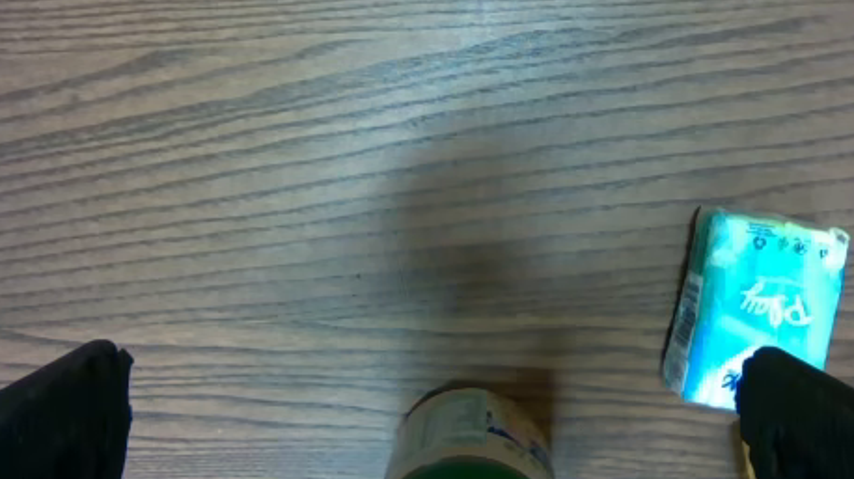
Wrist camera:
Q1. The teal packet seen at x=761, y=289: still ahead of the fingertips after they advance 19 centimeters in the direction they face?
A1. No

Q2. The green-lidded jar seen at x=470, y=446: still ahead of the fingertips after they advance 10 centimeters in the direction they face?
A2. No

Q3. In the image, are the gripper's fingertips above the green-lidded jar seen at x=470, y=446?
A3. Yes.

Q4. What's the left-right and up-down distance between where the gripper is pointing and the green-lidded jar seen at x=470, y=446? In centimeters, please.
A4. Move 0.6 centimeters to the right and 10.0 centimeters down to align with the green-lidded jar seen at x=470, y=446.

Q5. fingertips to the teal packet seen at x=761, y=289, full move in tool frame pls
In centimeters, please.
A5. In the tool frame, the offset from the fingertips to the teal packet seen at x=761, y=289 is 11.4 centimeters to the right, 6.7 centimeters down and 11.1 centimeters forward.

